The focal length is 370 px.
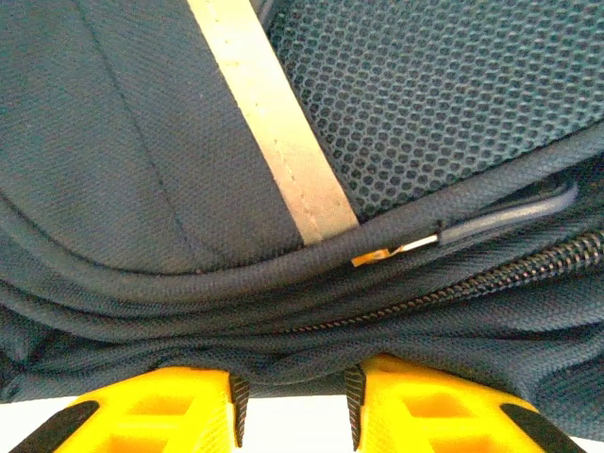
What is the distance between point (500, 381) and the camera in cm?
7.2

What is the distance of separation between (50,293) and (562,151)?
12.0 cm

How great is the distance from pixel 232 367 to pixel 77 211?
0.053m

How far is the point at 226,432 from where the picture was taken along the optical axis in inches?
2.85

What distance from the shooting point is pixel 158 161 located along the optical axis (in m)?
0.088

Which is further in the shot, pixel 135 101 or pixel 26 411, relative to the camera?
pixel 26 411

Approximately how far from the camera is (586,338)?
7.4cm

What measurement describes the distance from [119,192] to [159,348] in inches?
1.55

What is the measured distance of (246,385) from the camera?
0.276 ft

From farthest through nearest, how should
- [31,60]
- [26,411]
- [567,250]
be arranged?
[26,411] > [31,60] > [567,250]

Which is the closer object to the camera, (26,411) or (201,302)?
(201,302)

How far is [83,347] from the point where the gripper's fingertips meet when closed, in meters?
0.057

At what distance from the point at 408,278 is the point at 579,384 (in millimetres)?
44

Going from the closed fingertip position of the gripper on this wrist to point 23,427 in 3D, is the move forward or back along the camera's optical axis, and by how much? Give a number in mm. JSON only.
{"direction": "forward", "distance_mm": 35}

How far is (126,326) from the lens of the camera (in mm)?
89

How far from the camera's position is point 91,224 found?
0.088 metres

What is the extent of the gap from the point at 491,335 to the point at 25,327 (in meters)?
0.116

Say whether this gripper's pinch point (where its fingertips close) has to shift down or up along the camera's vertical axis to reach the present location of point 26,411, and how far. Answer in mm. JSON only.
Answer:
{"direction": "down", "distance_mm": 28}

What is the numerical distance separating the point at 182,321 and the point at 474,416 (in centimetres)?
6.4

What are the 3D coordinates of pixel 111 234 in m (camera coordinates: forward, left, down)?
(0.088, 0.044, 0.001)

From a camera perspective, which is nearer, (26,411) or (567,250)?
(567,250)

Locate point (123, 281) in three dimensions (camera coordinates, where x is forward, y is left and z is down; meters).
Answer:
(0.086, 0.040, 0.012)

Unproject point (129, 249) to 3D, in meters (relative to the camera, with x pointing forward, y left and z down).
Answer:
(0.087, 0.039, 0.005)

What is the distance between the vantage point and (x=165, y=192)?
8.7 cm

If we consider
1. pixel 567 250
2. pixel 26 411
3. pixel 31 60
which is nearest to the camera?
pixel 567 250

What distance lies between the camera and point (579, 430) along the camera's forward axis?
7.6 cm

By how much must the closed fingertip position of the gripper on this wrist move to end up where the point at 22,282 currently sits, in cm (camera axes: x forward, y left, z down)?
(0.0, 7.1, -2.1)
